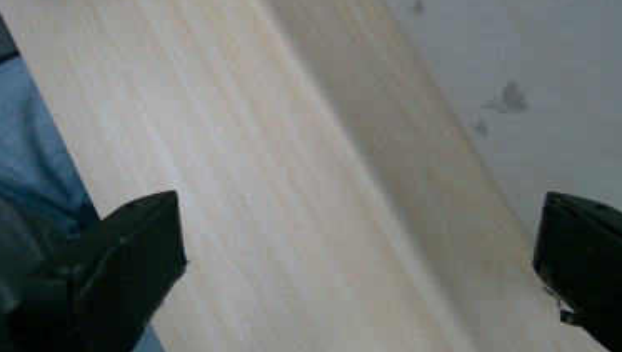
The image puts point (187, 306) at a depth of 27.6 centimetres.
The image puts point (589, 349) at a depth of 25.6 centimetres.
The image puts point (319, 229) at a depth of 27.7 centimetres.
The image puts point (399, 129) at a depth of 28.5 centimetres.
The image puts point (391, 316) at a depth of 26.6 centimetres.
